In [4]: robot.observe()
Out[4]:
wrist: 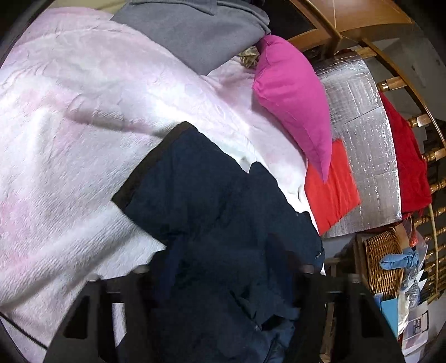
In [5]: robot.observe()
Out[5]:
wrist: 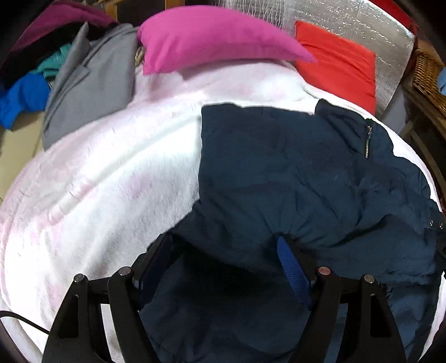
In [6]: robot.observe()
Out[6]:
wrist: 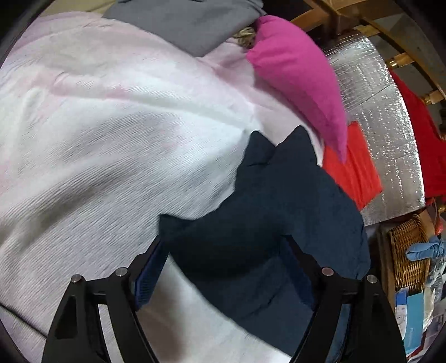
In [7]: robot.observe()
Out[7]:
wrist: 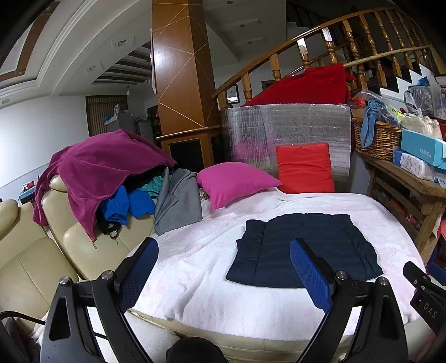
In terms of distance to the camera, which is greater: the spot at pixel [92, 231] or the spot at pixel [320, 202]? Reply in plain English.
Between the spot at pixel [320, 202] and the spot at pixel [92, 231], the one that lies farther from the camera is the spot at pixel [320, 202].

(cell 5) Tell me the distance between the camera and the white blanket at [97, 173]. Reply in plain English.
The white blanket at [97, 173] appears at a camera distance of 18.2 centimeters.

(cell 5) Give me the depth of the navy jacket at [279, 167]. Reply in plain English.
From the lens, the navy jacket at [279, 167] is about 13.2 centimeters away.

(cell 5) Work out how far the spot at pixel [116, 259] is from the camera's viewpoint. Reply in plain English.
The distance from the camera to the spot at pixel [116, 259] is 12.7 centimeters.

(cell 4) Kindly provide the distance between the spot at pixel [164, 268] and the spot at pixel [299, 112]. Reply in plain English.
Taking depth into account, the spot at pixel [164, 268] and the spot at pixel [299, 112] are 34.7 centimeters apart.

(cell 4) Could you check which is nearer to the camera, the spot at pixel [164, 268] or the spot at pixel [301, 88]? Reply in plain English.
In the comparison between the spot at pixel [164, 268] and the spot at pixel [301, 88], the closer to the camera is the spot at pixel [164, 268].

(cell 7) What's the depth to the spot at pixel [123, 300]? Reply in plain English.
The spot at pixel [123, 300] sits 6.3 centimeters from the camera.

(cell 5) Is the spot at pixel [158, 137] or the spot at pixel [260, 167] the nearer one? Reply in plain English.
Of the spot at pixel [158, 137] and the spot at pixel [260, 167], the shallower in depth is the spot at pixel [260, 167].

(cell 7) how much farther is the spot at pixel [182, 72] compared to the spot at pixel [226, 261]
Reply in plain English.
The additional distance from the camera to the spot at pixel [182, 72], beyond the spot at pixel [226, 261], is 42.5 centimeters.

